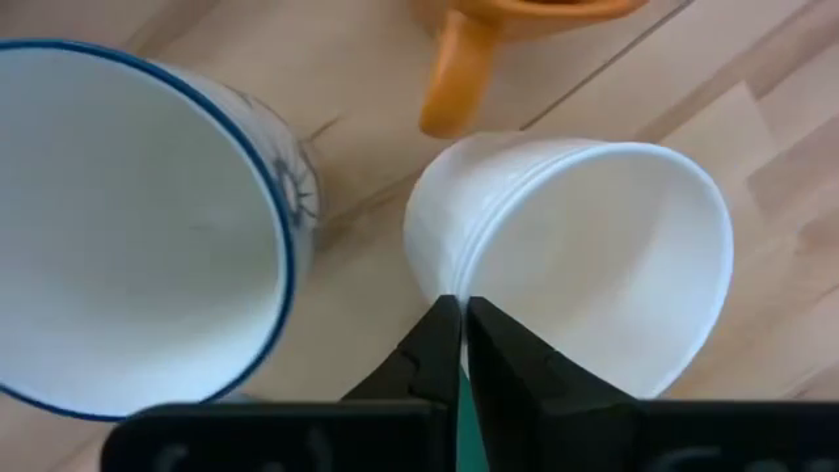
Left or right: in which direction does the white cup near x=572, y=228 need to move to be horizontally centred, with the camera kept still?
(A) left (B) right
(A) left
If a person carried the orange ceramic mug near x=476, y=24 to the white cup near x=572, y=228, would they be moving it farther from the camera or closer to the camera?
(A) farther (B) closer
(A) farther
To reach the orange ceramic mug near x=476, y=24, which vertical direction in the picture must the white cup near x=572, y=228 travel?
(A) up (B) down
(A) up
